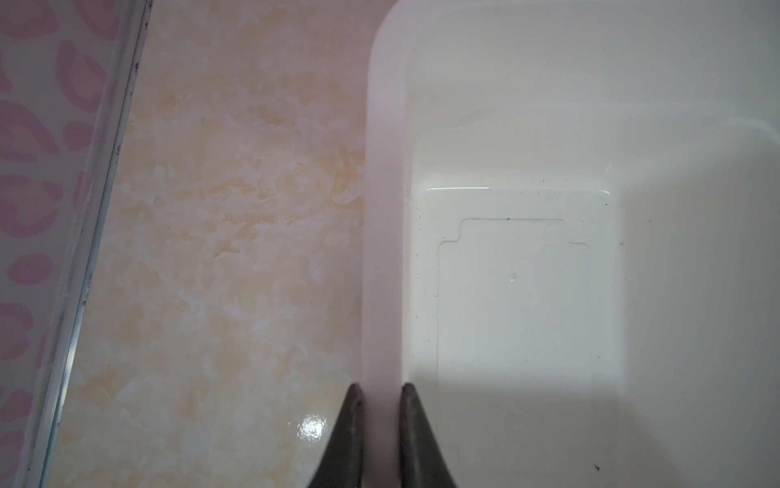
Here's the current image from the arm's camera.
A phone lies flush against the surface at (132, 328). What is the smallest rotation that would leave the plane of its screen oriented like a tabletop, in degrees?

0

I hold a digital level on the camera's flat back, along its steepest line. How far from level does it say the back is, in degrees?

3

